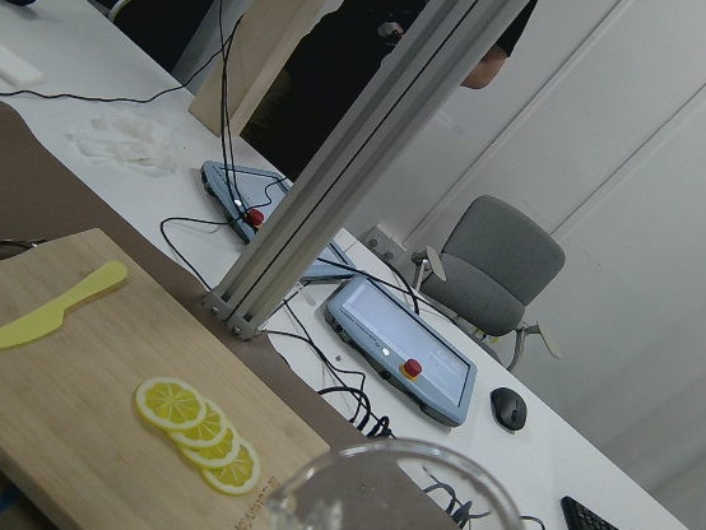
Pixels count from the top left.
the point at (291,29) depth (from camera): 118.1 centimetres
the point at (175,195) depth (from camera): 98.2 centimetres
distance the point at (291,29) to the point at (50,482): 101.1 centimetres
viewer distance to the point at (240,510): 45.9 centimetres
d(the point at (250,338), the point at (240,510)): 21.0 centimetres
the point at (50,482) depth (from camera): 38.2 centimetres
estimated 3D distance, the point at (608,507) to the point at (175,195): 98.7 centimetres
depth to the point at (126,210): 86.8 centimetres
